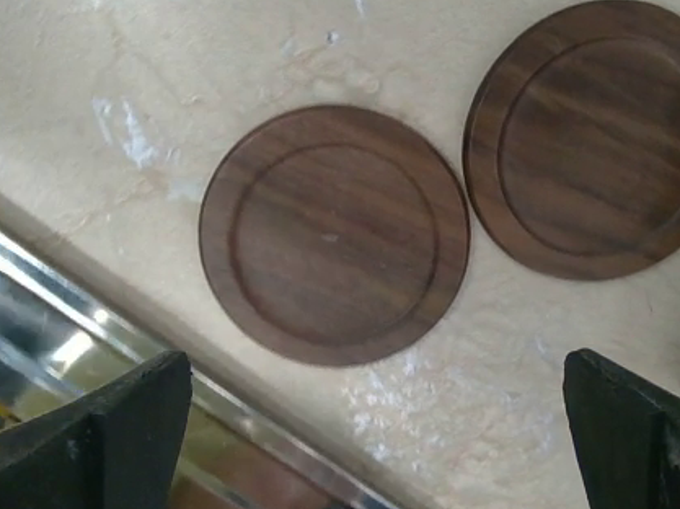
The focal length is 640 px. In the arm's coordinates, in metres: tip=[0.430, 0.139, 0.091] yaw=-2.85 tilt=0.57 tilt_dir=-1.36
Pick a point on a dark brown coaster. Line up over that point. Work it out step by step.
Dark brown coaster: pixel (604, 126)
Where the gripper would land: (368, 272)
Offset right in the picture: about 0.077 m
Offset up in the picture: about 0.048 m
Picture right, in the arm's axes = (cos(yaw), sin(yaw)) = (cos(-2.85), sin(-2.85)) = (-0.958, -0.287)
Picture up, in the arm's axes = (-sin(yaw), cos(yaw)) = (0.287, -0.958)
Move = offset right * picture right + offset up * picture up = 0.077 * (-0.958, -0.287) + 0.048 * (0.287, -0.958) = (-0.060, -0.068) m
Goal = tip + move = (0.430, 0.139) + (-0.060, -0.068) = (0.370, 0.071) m
Length of the move = sqrt((-0.060)^2 + (-0.068)^2) = 0.091 m
Lined up before moving (within 0.02 m)? 0.091 >= 0.02, so no
